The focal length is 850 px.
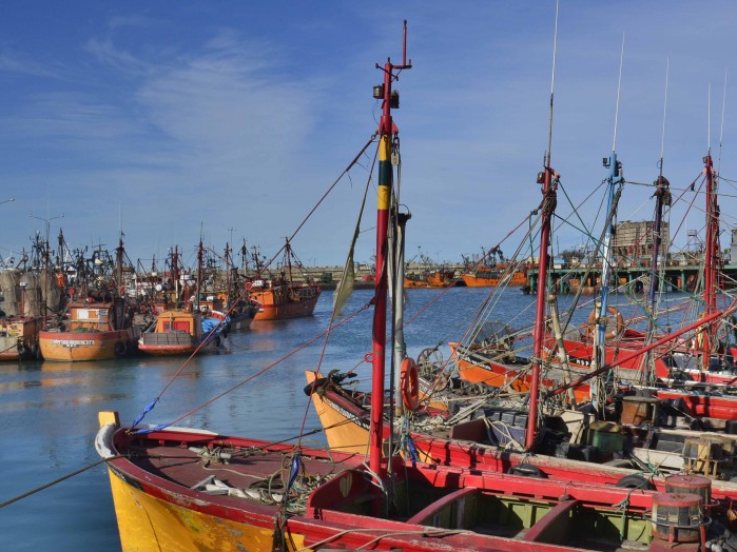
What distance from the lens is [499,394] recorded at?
1926 centimetres

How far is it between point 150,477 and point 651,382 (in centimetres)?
1342

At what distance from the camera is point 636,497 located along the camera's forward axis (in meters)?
12.0

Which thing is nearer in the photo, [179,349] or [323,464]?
[323,464]

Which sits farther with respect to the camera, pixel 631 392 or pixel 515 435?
pixel 631 392

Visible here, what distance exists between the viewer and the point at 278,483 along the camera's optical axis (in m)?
13.4

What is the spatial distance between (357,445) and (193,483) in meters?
3.80

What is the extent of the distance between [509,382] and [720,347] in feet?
52.2

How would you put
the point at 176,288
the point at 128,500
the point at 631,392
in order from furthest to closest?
the point at 176,288 > the point at 631,392 > the point at 128,500

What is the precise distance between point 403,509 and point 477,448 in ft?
5.91

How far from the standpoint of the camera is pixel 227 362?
53.2 m

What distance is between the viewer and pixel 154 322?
201 ft

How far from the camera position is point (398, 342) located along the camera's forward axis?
581 inches

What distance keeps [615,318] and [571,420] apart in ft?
51.4

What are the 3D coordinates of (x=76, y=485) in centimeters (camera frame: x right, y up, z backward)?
(-713, -518, -2244)

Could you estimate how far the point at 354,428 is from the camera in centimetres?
1949

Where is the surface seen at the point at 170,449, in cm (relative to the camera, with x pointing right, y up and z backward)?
(-367, -326, -1681)

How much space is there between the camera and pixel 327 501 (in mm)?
12017

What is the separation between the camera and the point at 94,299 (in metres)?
71.2

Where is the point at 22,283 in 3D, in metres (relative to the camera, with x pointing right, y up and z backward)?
(-23.84, -0.52, -63.32)

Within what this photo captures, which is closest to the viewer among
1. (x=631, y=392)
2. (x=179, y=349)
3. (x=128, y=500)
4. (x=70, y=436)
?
(x=128, y=500)

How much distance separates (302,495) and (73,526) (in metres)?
8.78

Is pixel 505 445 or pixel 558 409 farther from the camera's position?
pixel 558 409
